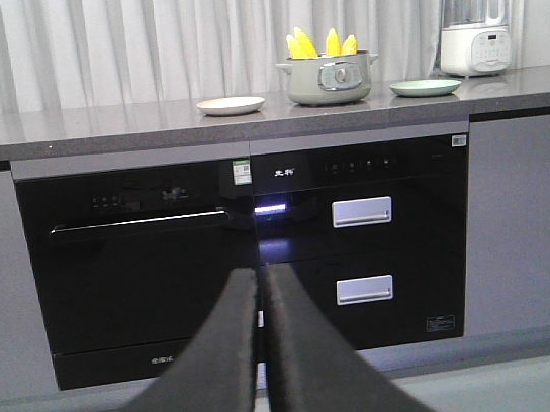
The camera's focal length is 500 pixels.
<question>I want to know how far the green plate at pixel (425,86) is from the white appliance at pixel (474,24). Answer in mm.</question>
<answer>about 426 mm</answer>
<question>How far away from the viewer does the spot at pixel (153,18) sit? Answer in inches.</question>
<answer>about 67.7 in</answer>
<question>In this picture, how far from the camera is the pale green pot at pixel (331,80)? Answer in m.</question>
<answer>about 1.321 m</answer>
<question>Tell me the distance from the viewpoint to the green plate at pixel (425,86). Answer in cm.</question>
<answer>about 146.9 cm</answer>
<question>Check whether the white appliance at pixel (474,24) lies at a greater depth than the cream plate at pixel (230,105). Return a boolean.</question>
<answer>true</answer>
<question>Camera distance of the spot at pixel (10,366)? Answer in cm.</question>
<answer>about 139.9 cm</answer>
